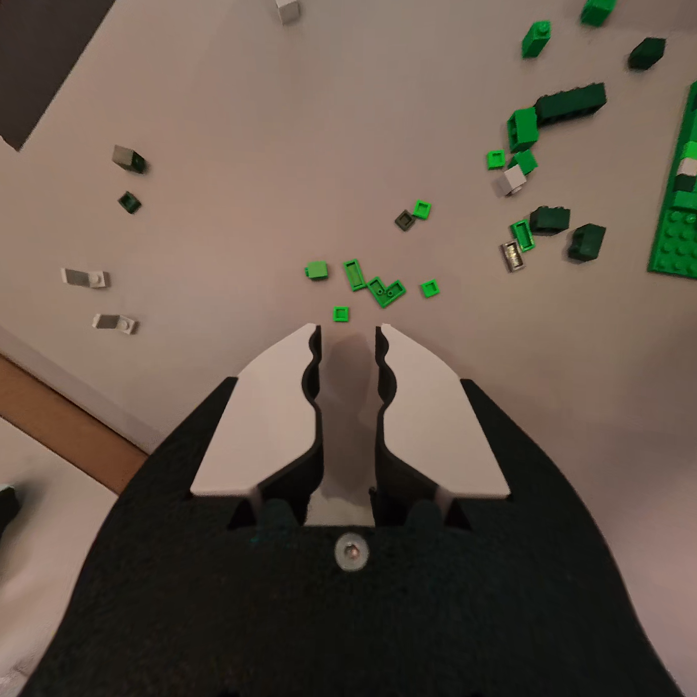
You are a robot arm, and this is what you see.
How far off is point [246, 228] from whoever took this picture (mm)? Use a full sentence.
Point [246, 228] has a depth from the camera of 157 millimeters.
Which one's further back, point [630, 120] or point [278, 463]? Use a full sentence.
Ranking point [630, 120] and point [278, 463] by depth, the farther comes out as point [630, 120].
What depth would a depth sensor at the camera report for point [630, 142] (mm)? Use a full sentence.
The range from the camera to point [630, 142] is 154 millimeters.
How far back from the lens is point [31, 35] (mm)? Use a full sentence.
The depth at point [31, 35] is 149 millimeters.
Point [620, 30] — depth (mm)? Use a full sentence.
Along the camera's viewing axis, point [620, 30] is 150 millimeters out.
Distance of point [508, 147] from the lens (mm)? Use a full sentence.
From the viewpoint of this photo, point [508, 147] is 155 millimeters away.
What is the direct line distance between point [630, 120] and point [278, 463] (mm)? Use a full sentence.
From point [630, 120] to point [278, 463] it is 236 millimeters.
